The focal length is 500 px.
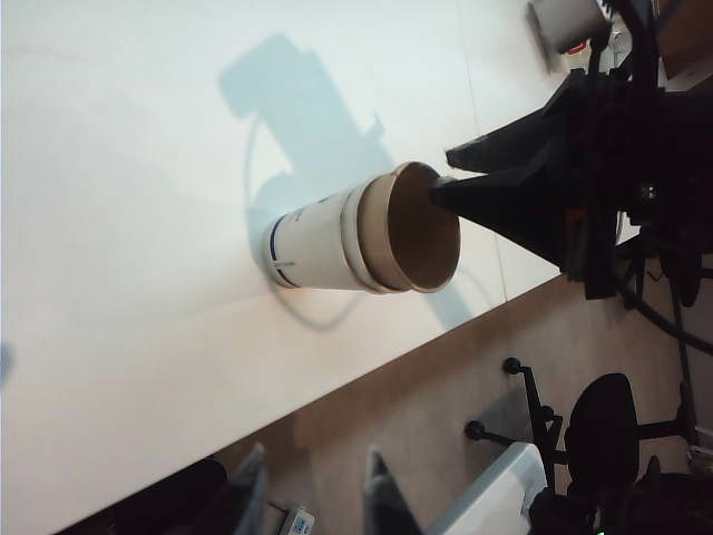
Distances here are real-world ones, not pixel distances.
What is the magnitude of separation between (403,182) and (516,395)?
6.765 ft

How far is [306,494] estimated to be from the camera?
127.6 centimetres

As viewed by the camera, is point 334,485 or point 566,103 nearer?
point 566,103

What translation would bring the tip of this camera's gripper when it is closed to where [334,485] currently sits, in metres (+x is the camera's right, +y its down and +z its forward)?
(-0.074, 0.537, 1.253)

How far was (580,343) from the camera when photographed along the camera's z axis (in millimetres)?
2774

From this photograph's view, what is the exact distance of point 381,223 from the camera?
26.4 centimetres

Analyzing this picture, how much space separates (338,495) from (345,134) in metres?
1.178

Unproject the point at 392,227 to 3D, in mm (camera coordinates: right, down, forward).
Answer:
(17, -27, 329)

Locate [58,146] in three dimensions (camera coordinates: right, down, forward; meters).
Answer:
(-0.157, -0.062, 0.259)

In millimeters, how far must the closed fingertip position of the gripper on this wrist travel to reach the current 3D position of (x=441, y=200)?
206

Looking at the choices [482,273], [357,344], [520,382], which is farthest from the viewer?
[520,382]

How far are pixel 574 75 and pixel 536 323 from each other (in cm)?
224.4

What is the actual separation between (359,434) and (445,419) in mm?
441

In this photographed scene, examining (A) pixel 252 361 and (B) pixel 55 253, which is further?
(A) pixel 252 361

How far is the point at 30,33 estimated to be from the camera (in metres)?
0.253

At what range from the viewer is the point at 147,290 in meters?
0.287

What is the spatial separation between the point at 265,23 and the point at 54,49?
0.501 ft

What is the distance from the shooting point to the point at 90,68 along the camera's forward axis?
27.4cm

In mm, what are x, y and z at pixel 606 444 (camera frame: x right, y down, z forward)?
(816, 595, 1726)

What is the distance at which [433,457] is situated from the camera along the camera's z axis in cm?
168.9

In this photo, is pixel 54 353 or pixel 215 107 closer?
pixel 54 353

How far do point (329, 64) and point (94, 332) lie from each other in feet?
0.897

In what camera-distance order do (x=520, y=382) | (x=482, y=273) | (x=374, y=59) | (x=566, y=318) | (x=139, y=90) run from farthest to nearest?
(x=566, y=318) → (x=520, y=382) → (x=482, y=273) → (x=374, y=59) → (x=139, y=90)

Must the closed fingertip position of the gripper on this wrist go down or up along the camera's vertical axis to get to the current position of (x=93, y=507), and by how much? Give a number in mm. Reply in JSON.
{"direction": "down", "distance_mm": 83}

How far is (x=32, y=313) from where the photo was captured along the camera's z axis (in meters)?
0.244

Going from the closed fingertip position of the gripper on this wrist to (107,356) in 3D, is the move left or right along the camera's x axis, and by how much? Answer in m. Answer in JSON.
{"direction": "left", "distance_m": 0.127}

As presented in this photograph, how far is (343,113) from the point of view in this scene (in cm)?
42.2
